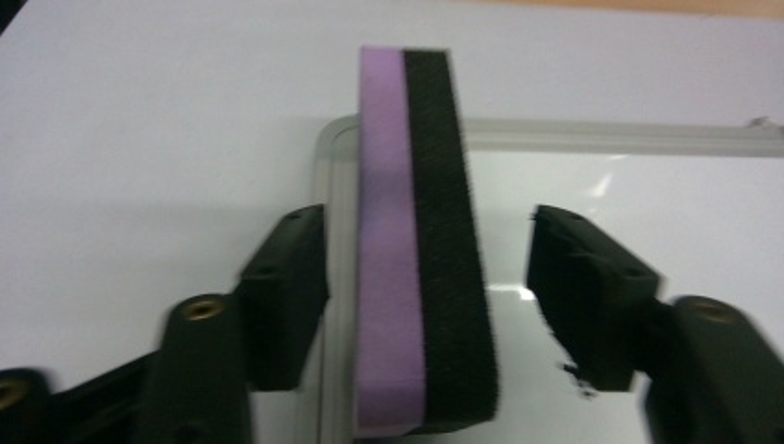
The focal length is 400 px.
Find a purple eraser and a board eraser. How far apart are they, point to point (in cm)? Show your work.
Purple eraser: at (391, 346), depth ≈ 7.8 cm
Board eraser: at (426, 378), depth ≈ 7.6 cm
Offset in the image plane ≈ 0.8 cm
Depth offset = 7.8 - 7.6 = 0.2 cm
Total distance = √(offset in the image plane² + depth offset²) = √(0.8² + 0.2²) = 0.8 cm
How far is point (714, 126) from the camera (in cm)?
18.7
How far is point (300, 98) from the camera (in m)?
0.192
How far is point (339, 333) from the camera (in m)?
0.128
